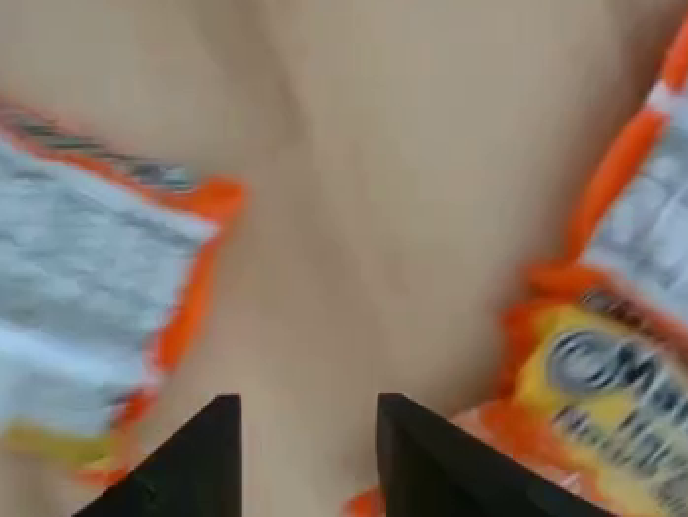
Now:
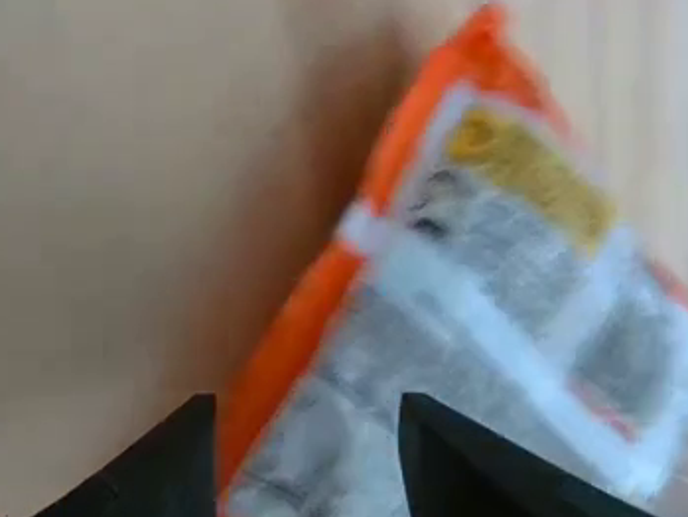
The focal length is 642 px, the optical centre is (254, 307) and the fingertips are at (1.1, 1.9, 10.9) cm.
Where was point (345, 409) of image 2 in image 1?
[660, 195]
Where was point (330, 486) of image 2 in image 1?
[651, 241]
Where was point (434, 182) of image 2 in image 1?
out of view
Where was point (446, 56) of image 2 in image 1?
out of view
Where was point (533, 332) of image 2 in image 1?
out of view
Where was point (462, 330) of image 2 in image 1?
out of view
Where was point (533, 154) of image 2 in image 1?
out of view
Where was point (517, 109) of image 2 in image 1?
out of view
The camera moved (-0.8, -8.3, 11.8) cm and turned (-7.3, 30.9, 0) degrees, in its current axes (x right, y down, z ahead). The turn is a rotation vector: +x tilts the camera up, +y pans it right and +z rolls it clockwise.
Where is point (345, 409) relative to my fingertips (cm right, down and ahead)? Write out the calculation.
Same point in image 1: (660, 195)
Lens distortion: small
Corrected for the turn = (660, 195) rotated by (7.3, -30.9, 0) degrees = (274, 131)
Parallax in y = 131 − 409 = -278 px
Pixels from centre = 131 − 307 = -176 px
Depth = (focal length × move down − pixels from centre × move ahead) ÷ parallax = (642 × (-8.3) − (-176) × 11.8) ÷ (-278) = (-5328.6 − (-2076.8)) ÷ (-278) = -3251.8 ÷ (-278) = 11.7 cm
Right of the camera = (x − centre x) × depth ÷ focal length = (345 − 254) × 11.7 ÷ 642 = 1.7 cm
Down from the camera = (y − centre y) × depth ÷ focal length = (409 − 307) × 11.7 ÷ 642 = 1.9 cm
From the fingertips = (right, down, depth) − fingertips = (1.7, 1.9, 11.7) − (1.1, 1.9, 10.9) = (0.6, 0.0, 0.8) cm
Between the fingers? maybe
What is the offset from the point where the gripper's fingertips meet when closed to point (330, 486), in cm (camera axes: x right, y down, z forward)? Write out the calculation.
Same point in image 1: (651, 241)
Lens distortion: small
Corrected for the turn = (651, 241) rotated by (7.3, -30.9, 0) degrees = (266, 172)
Parallax in y = 172 − 486 = -314 px
Pixels from centre = 172 − 307 = -135 px
Depth = (focal length × move down − pixels from centre × move ahead) ÷ parallax = (642 × (-8.3) − (-135) × 11.8) ÷ (-314) = (-5328.6 − (-1593)) ÷ (-314) = -3735.6 ÷ (-314) = 11.9 cm
Right of the camera = (x − centre x) × depth ÷ focal length = (330 − 254) × 11.9 ÷ 642 = 1.4 cm
Down from the camera = (y − centre y) × depth ÷ focal length = (486 − 307) × 11.9 ÷ 642 = 3.3 cm
From the fingertips = (right, down, depth) − fingertips = (1.4, 3.3, 11.9) − (1.1, 1.9, 10.9) = (0.3, 1.4, 1.0) cm
Between the fingers? maybe
